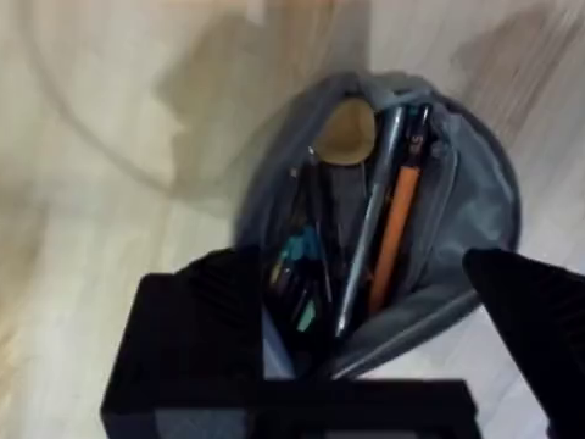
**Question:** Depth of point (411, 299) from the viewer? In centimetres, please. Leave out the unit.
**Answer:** 24.9

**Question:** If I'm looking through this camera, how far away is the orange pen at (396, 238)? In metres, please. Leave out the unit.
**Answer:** 0.270

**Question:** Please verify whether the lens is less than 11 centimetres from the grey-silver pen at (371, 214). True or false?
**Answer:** false

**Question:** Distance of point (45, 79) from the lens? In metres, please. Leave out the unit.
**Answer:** 0.254

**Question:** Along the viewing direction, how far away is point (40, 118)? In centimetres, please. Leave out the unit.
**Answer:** 26.3

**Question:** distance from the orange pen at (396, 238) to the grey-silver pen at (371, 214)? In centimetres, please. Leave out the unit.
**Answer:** 2.3

